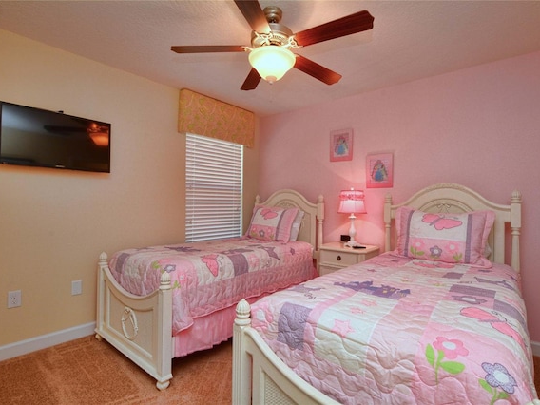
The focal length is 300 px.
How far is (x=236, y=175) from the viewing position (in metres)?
3.89

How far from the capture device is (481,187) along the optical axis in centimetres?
251

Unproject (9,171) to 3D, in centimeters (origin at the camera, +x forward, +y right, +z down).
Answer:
(222, -192, -23)

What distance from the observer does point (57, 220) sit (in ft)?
8.01

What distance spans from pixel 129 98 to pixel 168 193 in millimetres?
990

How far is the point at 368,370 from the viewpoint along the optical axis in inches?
39.3

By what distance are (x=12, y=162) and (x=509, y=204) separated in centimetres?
381

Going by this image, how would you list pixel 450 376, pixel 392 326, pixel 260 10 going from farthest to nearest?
pixel 260 10 → pixel 392 326 → pixel 450 376

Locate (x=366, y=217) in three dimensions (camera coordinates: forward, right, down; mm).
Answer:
(3140, 1031, 157)

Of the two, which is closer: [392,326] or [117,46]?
[392,326]

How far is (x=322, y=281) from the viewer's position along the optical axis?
163 cm

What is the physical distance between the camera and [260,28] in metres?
1.58

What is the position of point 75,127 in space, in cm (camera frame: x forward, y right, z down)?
(247, -160, -61)

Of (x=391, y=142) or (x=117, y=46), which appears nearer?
(x=117, y=46)

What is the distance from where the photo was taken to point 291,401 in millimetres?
1174

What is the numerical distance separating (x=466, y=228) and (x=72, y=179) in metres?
3.14

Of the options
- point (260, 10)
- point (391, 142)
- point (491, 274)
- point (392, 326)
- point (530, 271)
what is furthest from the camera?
point (391, 142)

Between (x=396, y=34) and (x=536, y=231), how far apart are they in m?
1.86

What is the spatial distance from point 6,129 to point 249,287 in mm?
2125

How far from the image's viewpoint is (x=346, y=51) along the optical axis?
2.32 metres

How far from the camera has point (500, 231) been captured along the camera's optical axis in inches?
91.2

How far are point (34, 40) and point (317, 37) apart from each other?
2.21m

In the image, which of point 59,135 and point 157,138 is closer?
point 59,135
